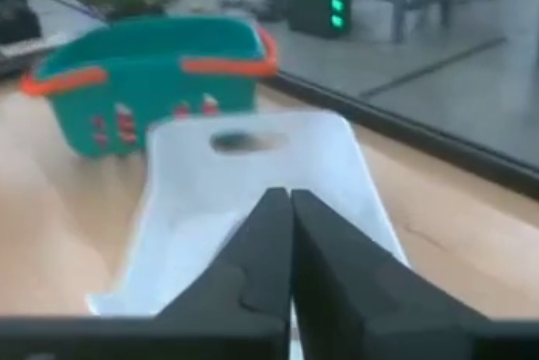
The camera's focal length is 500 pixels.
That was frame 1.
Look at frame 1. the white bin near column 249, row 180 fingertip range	284 mm.
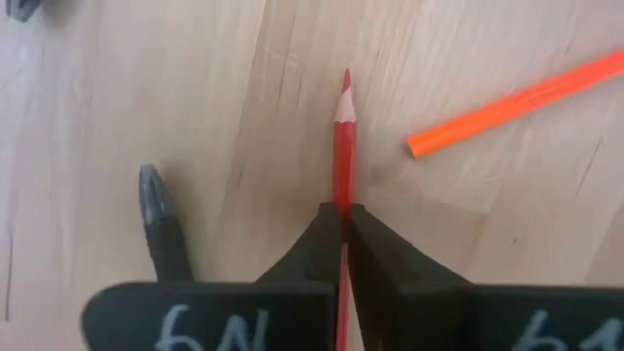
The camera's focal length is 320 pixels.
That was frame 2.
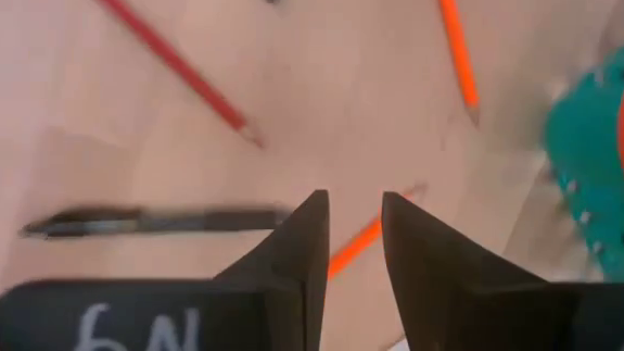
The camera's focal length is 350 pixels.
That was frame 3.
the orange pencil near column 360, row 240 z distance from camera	211 mm.
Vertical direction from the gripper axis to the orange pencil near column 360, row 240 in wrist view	Down.
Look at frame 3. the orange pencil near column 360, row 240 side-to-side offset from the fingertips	Right 11 mm.
